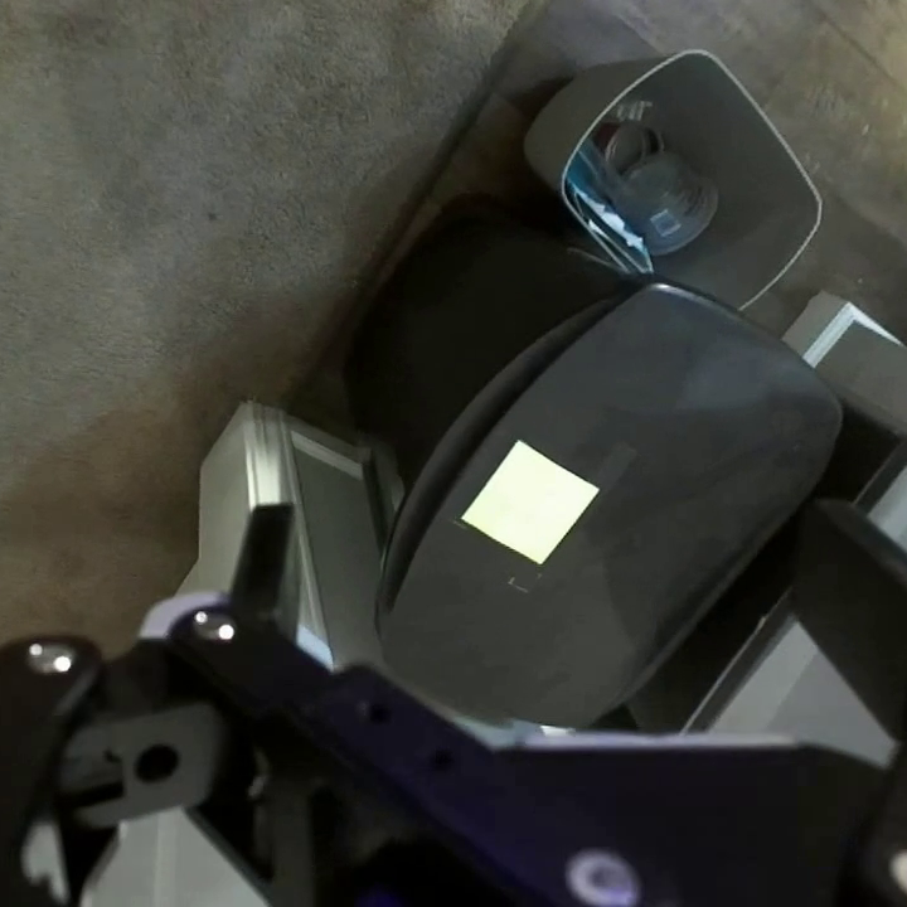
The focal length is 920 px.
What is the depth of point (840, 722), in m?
0.822
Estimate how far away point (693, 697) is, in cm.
84.5
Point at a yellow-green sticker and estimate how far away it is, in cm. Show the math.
Position in the image: (532, 500)
Opposite edges: (501, 544), (558, 465)
Size in the image = sqrt((558 - 501)^2 + (544 - 465)^2) = 97 px
Actual size ≈ 7.5 cm
Distance from the camera = focal length * actual size / size in the image = 920 * 7.5 / 97 = 71.1 cm
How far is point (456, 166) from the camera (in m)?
1.151
